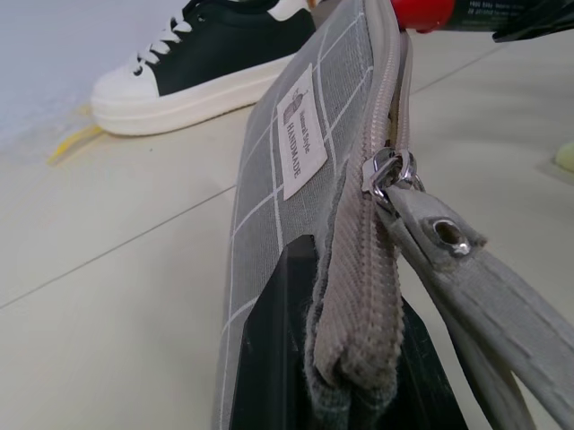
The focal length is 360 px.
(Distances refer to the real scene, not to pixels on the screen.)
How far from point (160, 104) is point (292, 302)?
34.3 centimetres

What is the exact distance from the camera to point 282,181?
13.1cm

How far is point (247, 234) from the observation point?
139mm

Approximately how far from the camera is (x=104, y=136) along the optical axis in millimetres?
392

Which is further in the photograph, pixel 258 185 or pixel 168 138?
pixel 168 138

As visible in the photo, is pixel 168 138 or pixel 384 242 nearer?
pixel 384 242

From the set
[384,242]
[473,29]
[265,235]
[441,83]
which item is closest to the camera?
[384,242]

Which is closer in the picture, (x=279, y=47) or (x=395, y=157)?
(x=395, y=157)

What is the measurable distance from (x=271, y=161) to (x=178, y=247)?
107 mm

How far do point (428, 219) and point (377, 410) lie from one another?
0.032 m

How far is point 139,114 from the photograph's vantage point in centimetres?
36.4

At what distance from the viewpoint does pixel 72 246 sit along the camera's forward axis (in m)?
0.243

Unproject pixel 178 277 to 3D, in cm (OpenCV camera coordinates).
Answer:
(-6.0, 3.4, 19.9)

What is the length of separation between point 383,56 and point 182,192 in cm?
19.9

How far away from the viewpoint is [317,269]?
2.84 inches

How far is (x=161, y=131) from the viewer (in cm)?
36.8

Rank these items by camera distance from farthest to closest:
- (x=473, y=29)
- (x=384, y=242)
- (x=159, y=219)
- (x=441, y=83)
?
(x=441, y=83), (x=159, y=219), (x=473, y=29), (x=384, y=242)

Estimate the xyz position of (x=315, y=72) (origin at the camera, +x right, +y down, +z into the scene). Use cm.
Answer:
(1.2, -5.9, 14.3)

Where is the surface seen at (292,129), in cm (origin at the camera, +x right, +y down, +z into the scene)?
(0.2, -3.4, 14.0)

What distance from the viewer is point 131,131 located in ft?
1.228

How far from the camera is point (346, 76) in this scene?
0.400 ft

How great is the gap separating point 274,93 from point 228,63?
0.689 ft

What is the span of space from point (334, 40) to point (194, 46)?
0.254 m
